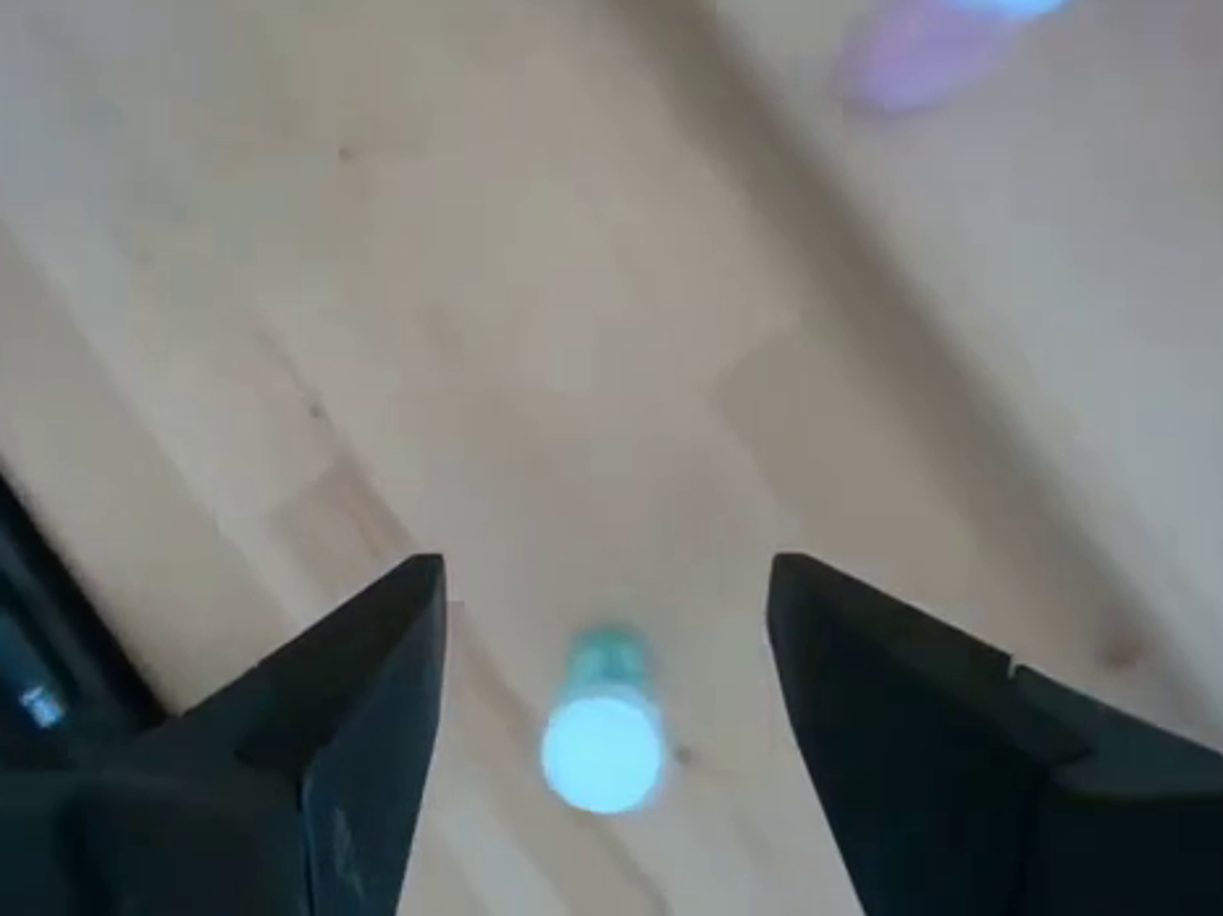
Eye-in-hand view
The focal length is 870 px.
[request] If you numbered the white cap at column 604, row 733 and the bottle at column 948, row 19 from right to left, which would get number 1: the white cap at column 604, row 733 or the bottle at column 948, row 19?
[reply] The bottle
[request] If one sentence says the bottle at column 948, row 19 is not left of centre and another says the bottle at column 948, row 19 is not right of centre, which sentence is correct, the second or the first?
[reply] The first
